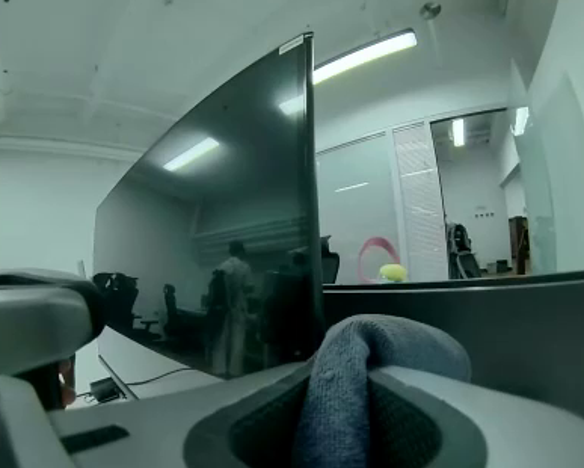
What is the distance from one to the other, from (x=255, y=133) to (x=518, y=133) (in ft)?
8.336

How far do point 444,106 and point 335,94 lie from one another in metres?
1.448

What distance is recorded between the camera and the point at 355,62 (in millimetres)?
1905

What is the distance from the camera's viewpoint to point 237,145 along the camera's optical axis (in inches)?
6.64

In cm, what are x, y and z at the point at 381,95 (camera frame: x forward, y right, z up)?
(245.0, 102.7, 173.4)

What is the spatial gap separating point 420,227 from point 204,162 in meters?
2.458

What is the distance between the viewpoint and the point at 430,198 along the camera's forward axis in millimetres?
2116

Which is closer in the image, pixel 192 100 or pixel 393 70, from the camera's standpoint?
pixel 393 70

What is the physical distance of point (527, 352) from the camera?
0.390ft

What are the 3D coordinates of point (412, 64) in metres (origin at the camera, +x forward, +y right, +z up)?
(2.169, 1.349, 2.106)

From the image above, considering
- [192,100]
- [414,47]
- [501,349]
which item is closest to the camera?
[501,349]

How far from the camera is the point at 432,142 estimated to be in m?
2.097

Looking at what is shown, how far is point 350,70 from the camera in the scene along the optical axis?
2685mm

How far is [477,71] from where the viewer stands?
5.603 ft

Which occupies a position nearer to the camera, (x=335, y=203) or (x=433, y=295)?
(x=433, y=295)

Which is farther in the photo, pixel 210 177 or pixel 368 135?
pixel 368 135

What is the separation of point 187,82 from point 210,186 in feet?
12.645

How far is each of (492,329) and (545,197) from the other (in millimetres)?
1977

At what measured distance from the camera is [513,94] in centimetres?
122.3

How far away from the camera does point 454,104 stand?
75.40 inches

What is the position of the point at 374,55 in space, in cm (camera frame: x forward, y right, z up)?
(177.9, 70.6, 172.6)

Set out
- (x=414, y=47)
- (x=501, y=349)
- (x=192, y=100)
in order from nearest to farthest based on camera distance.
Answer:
(x=501, y=349) < (x=414, y=47) < (x=192, y=100)

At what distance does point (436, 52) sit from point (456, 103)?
24.08 inches
